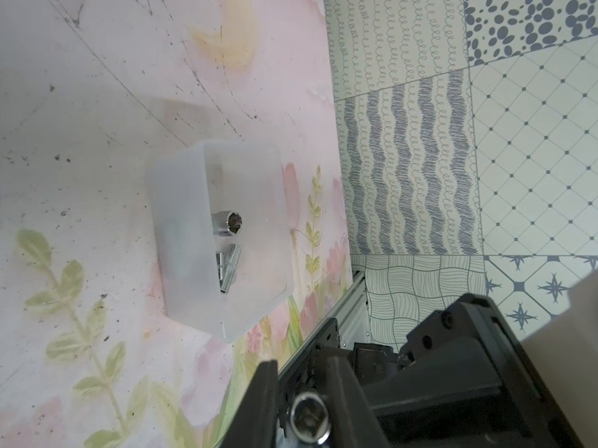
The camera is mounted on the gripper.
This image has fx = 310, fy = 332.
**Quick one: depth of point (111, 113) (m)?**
0.235

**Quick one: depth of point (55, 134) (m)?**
0.203

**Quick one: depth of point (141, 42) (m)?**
0.258

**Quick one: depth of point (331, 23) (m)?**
0.704

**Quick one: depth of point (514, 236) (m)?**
0.611

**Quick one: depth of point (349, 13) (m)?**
0.679

